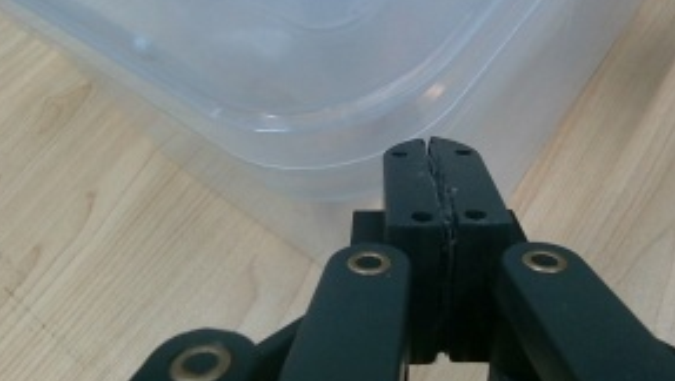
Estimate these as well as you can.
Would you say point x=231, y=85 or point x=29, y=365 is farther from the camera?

point x=231, y=85

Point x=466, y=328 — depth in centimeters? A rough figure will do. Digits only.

9

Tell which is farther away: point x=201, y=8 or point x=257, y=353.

point x=201, y=8

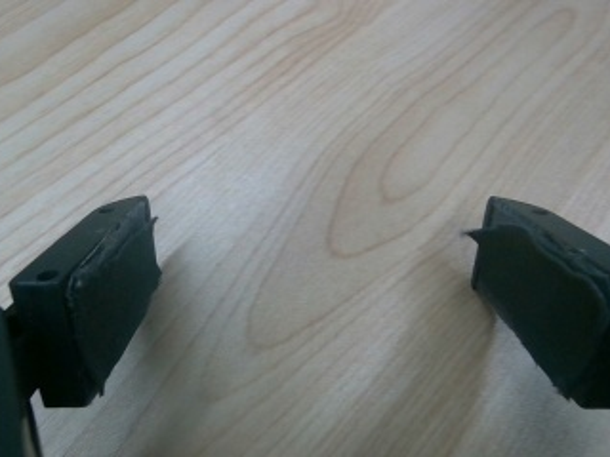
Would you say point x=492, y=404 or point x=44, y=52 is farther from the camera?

point x=44, y=52

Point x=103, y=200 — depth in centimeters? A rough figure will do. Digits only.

11

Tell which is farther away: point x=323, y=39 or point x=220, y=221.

point x=323, y=39

